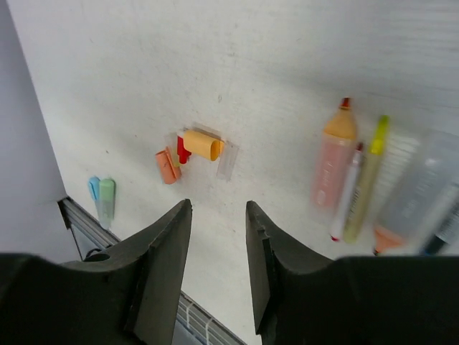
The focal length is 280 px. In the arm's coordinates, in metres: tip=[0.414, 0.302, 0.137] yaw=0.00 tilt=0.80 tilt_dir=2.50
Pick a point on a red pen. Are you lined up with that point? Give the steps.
Red pen: at (348, 192)
Spot straight below the gripper: (312, 151)
Error right in the picture ≈ 0.036 m
Error up in the picture ≈ -0.022 m
Picture right, in the arm's axes = (cos(yaw), sin(yaw)) = (cos(0.00), sin(0.00)) = (1.000, 0.000)
Picture up, in the arm's axes = (-sin(yaw), cos(yaw)) = (0.000, 1.000)
Move = error right · picture right + error up · picture up = 0.036 · (1.000, 0.000) + (-0.022) · (0.000, 1.000) = (0.036, -0.022) m
Goal = tip + move = (0.414, 0.302) + (0.036, -0.022) = (0.450, 0.280) m
Length of the move = √(0.036² + (-0.022)²) = 0.042 m
Lined up (within 0.02 m)? 0.042 ≥ 0.02, so no
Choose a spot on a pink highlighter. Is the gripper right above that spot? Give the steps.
Pink highlighter: at (332, 159)
Spot straight below the gripper: (312, 151)
Error right in the picture ≈ 0.022 m
Error up in the picture ≈ 0.002 m
Picture right, in the arm's axes = (cos(yaw), sin(yaw)) = (cos(0.00), sin(0.00)) = (1.000, 0.000)
Picture up, in the arm's axes = (-sin(yaw), cos(yaw)) = (0.000, 1.000)
Move = error right · picture right + error up · picture up = 0.022 · (1.000, 0.000) + 0.002 · (0.000, 1.000) = (0.022, 0.002) m
Goal = tip + move = (0.414, 0.302) + (0.022, 0.002) = (0.436, 0.304) m
Length of the move = √(0.022² + 0.002²) = 0.022 m
Lined up (within 0.02 m)? 0.022 ≥ 0.02, so no
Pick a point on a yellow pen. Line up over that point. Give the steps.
Yellow pen: at (366, 186)
Spot straight below the gripper: (312, 151)
Error right in the picture ≈ 0.047 m
Error up in the picture ≈ -0.013 m
Picture right, in the arm's axes = (cos(yaw), sin(yaw)) = (cos(0.00), sin(0.00)) = (1.000, 0.000)
Picture up, in the arm's axes = (-sin(yaw), cos(yaw)) = (0.000, 1.000)
Move = error right · picture right + error up · picture up = 0.047 · (1.000, 0.000) + (-0.013) · (0.000, 1.000) = (0.047, -0.013) m
Goal = tip + move = (0.414, 0.302) + (0.047, -0.013) = (0.461, 0.289) m
Length of the move = √(0.047² + (-0.013)²) = 0.049 m
Lined up to begin with (within 0.02 m)? 0.049 ≥ 0.02, so no
